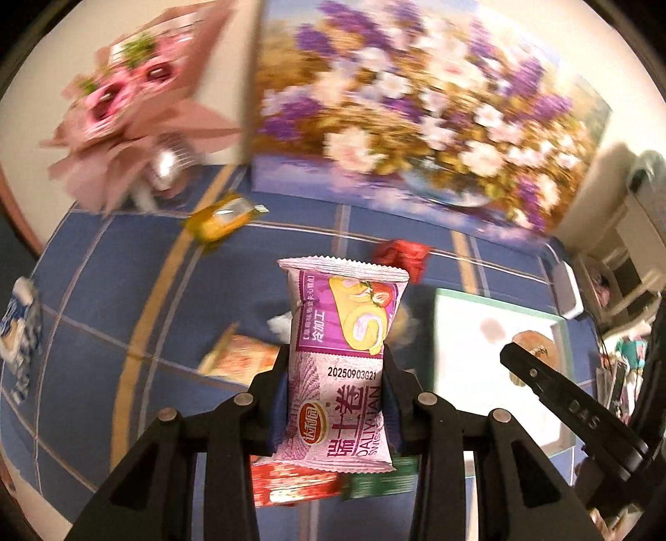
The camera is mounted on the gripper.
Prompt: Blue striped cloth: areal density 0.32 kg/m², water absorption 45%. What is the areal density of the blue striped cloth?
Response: 0.32 kg/m²

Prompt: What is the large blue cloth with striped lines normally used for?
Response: Covering a table

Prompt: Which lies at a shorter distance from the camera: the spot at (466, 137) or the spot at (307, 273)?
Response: the spot at (307, 273)

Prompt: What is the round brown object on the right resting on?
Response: The round brown object is on a white board with a pale green edge.

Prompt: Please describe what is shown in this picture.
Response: A black gripper holds a pink and purple snack packet above a cluttered table, with a floral painting and a wrapped bouquet behind it.

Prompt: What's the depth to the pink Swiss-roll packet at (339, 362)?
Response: 9.2 centimeters

